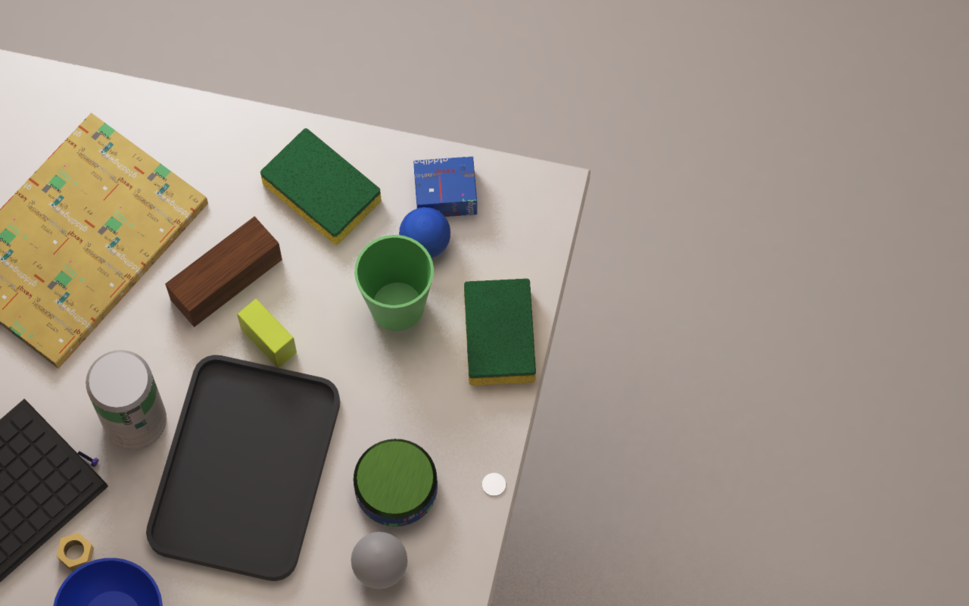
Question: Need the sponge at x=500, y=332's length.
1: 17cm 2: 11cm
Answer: 2

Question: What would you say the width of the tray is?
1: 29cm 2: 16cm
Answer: 2

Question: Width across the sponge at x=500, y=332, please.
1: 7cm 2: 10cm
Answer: 1

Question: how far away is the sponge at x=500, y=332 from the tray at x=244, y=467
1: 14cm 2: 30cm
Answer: 2

